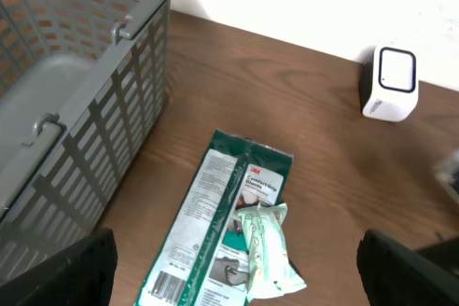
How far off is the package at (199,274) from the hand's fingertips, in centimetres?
34
